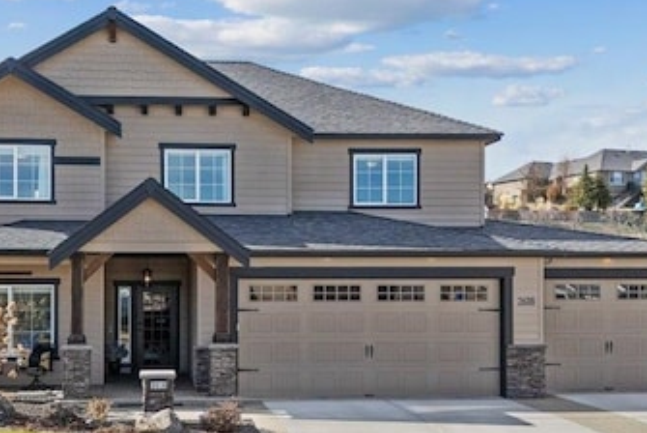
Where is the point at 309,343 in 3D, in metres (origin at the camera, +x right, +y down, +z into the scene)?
(-0.28, 2.55, 18.43)

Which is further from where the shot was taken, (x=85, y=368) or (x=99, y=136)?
(x=99, y=136)

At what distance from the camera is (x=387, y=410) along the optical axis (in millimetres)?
16539

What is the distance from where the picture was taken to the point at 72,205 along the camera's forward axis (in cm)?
2036

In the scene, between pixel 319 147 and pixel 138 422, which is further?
pixel 319 147

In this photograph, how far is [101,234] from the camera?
1726cm

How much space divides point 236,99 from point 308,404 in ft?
25.3

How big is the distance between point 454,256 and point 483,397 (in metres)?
2.93

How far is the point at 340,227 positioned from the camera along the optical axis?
2041 centimetres

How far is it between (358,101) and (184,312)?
24.4 ft

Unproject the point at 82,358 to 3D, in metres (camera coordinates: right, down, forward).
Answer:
(-4.60, 2.70, 17.30)

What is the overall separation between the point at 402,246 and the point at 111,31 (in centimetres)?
846

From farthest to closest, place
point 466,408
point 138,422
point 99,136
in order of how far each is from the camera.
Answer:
point 99,136 → point 466,408 → point 138,422

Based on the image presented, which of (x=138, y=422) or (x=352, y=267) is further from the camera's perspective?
(x=352, y=267)

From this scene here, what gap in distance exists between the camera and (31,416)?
45.8ft

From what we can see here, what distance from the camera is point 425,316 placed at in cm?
1885

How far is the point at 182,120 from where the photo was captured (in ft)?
70.0

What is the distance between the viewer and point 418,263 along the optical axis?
737 inches

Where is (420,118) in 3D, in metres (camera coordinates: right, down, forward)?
(2.42, -2.44, 23.23)

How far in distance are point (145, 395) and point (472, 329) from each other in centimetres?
700

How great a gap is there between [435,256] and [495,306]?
68.1 inches

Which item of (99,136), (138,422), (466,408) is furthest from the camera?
(99,136)

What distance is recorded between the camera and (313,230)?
65.3 ft
